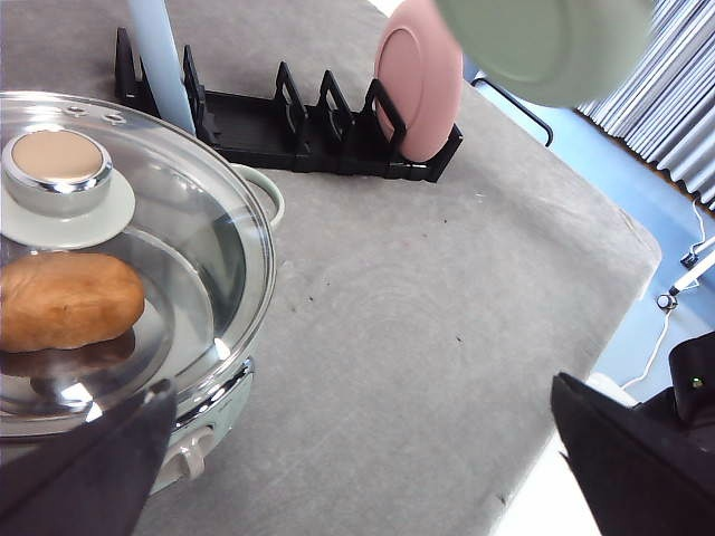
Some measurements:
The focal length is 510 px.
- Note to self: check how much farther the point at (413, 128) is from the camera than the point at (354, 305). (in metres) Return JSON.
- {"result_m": 0.107}
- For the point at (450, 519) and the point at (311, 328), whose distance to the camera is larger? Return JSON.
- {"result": "point at (311, 328)"}
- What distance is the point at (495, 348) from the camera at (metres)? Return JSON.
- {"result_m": 0.562}
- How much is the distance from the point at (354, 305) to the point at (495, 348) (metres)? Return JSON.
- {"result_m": 0.167}
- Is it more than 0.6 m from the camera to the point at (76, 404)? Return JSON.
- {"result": false}
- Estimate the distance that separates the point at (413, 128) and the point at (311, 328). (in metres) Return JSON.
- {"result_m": 0.295}
